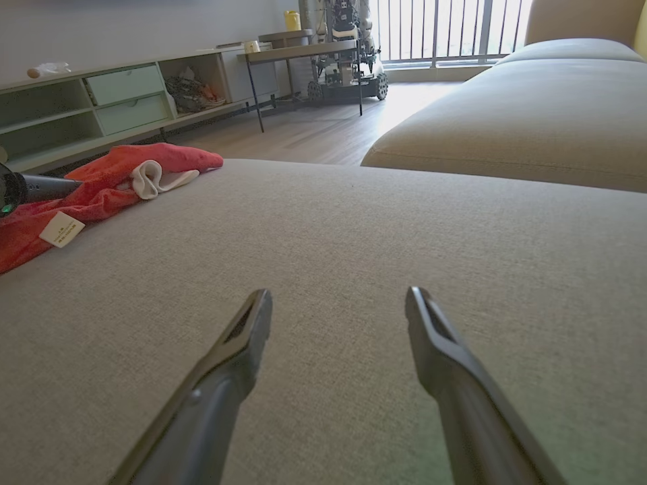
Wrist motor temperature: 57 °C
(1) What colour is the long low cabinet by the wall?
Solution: The cabinet is pale green.
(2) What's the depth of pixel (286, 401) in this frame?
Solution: About 4.8 in from the camera.
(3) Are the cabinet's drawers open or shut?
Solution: Shut
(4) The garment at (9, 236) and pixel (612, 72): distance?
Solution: That's roughly 47.2 in.
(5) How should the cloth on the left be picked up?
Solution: Pinch a fold and lift gently
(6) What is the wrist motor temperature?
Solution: 57 °C
